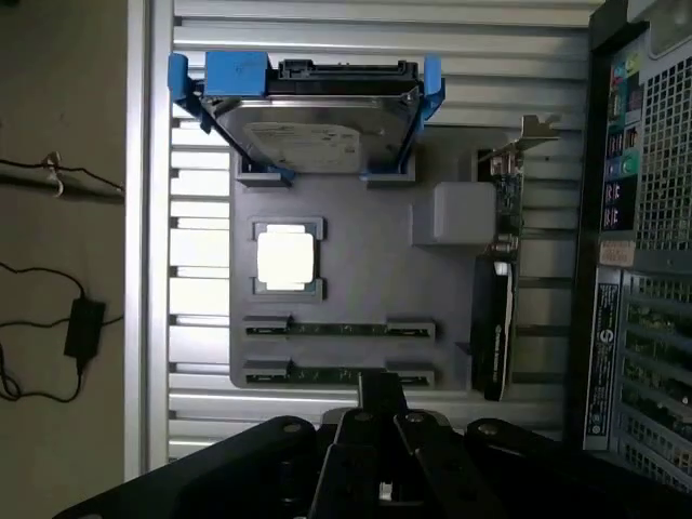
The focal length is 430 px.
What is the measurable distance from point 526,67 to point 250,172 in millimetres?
231

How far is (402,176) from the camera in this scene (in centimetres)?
29.4

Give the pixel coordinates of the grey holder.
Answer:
(357, 216)

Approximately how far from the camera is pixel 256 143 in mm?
243

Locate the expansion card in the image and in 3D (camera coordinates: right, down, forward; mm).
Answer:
(500, 293), at (95, 18, 260)

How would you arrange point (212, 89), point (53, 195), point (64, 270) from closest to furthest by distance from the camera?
point (212, 89) → point (53, 195) → point (64, 270)

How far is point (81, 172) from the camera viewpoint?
122.4 cm

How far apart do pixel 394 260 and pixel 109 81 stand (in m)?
1.248

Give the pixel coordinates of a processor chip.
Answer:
(287, 261)

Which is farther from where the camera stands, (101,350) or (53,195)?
(101,350)

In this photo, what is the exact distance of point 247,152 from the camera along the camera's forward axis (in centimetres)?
27.3

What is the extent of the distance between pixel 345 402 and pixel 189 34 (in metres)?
0.324

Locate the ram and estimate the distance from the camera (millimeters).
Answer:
[308, 374], 337 millimeters

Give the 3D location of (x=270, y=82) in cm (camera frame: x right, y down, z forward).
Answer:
(-3.2, -7.9, 18.4)

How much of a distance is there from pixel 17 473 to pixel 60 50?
123.8 centimetres

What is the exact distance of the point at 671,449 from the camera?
0.869 ft

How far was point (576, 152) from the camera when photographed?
0.335 meters

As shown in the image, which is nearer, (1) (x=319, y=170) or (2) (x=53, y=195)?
(1) (x=319, y=170)

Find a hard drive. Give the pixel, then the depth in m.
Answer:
[315, 130], 0.220 m

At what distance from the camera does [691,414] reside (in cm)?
25.0

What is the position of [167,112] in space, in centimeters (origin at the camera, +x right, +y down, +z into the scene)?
(-14.4, -12.2, 34.1)

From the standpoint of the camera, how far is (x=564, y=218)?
13.28 inches
